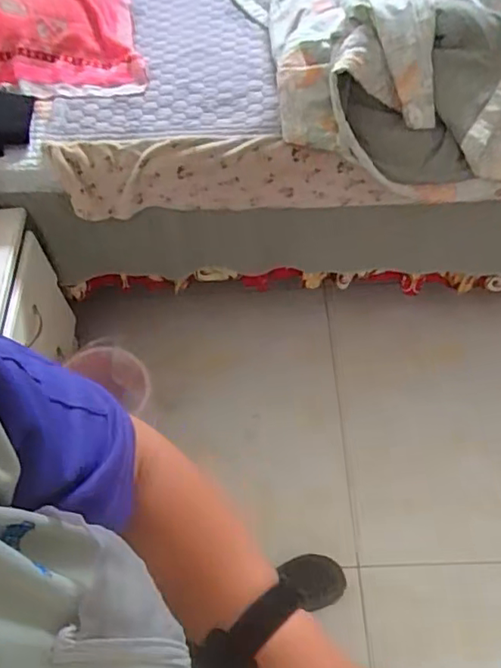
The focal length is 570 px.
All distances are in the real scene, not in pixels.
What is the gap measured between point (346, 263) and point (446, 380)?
43.7 cm

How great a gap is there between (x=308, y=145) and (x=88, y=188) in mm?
454

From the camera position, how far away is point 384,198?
1.199m

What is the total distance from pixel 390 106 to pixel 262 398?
31.39 inches

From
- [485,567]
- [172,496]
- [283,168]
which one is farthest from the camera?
[485,567]

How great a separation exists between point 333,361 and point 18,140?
93.0cm

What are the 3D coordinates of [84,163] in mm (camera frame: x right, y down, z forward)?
(-336, -345, 1141)

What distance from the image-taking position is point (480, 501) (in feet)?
4.392

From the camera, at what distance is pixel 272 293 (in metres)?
1.601

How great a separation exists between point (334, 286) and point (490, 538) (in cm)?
70.8

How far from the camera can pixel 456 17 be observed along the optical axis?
3.285 ft

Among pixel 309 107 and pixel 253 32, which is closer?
pixel 309 107

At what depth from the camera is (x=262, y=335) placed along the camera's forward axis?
5.317 ft

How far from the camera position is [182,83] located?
1.242 m

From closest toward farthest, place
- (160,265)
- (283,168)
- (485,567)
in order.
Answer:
1. (283,168)
2. (485,567)
3. (160,265)

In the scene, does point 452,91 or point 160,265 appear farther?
point 160,265

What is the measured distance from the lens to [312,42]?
1.136 meters

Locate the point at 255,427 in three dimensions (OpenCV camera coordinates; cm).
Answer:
(1.3, 25.1, 151.5)

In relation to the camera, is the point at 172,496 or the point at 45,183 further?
the point at 45,183

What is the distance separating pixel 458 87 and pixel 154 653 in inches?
41.73

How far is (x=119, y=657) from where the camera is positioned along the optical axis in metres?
0.228

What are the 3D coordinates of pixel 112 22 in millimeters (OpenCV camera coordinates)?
(-308, -692, 1264)

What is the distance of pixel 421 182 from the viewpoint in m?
1.112
